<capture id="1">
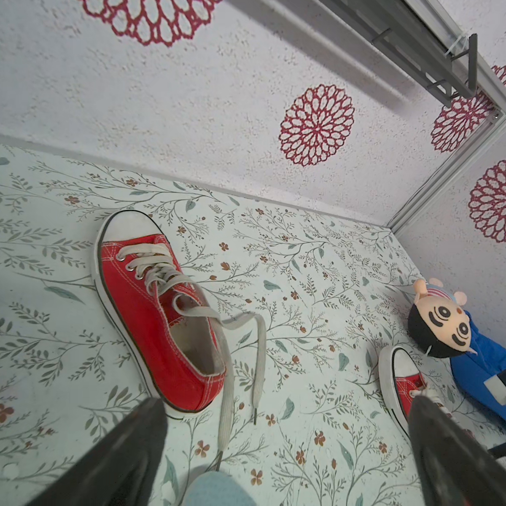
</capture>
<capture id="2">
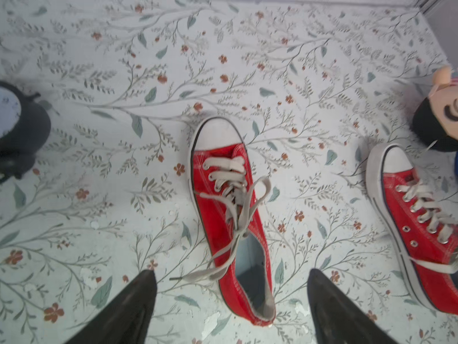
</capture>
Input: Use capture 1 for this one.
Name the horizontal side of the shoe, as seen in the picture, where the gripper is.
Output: Left.
